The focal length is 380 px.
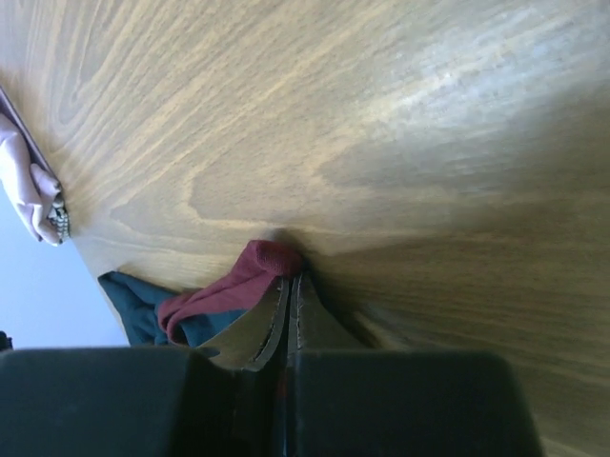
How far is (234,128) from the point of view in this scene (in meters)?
0.14

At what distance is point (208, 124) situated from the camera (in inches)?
5.90

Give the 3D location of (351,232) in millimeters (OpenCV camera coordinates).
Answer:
(14, 1, 119)

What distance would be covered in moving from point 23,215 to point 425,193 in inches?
21.19

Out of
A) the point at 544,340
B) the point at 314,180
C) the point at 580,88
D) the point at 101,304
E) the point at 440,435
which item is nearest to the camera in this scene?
the point at 440,435

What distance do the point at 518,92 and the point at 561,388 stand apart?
0.07 m

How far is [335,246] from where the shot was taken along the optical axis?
0.13 metres

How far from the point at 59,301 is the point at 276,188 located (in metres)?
0.67

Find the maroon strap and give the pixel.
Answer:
(256, 271)

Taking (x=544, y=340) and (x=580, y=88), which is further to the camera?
(x=544, y=340)

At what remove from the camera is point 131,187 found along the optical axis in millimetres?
250

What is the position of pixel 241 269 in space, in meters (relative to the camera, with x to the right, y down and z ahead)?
(-0.028, 0.017, 0.163)

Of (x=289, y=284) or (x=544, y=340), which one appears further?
(x=289, y=284)

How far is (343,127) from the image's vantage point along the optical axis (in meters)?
0.10

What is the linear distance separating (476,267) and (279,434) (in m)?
0.06

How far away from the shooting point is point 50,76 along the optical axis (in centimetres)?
26.8

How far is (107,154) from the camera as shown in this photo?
256mm

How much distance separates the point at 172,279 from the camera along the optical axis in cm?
27.9
